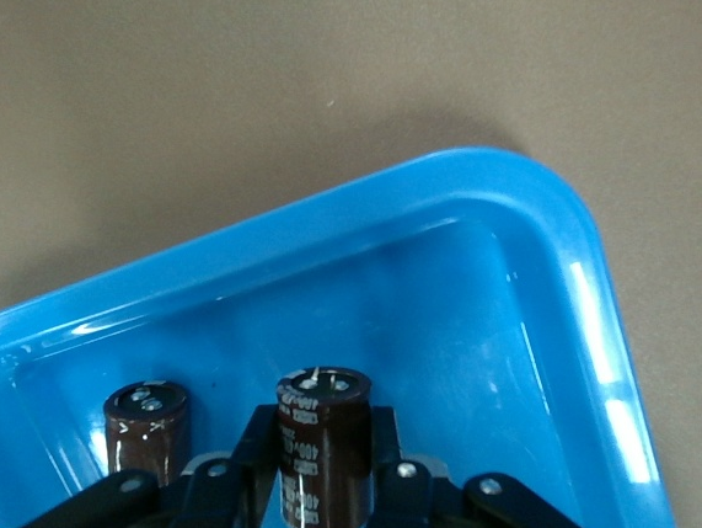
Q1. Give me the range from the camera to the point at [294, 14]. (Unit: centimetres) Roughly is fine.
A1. 16

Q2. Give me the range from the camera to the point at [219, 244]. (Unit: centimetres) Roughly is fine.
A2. 14

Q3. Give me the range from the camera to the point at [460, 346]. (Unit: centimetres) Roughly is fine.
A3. 17

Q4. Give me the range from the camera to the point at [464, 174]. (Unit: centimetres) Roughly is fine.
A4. 13

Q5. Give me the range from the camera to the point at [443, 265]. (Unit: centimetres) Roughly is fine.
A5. 16

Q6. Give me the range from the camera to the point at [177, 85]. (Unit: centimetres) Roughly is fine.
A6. 17

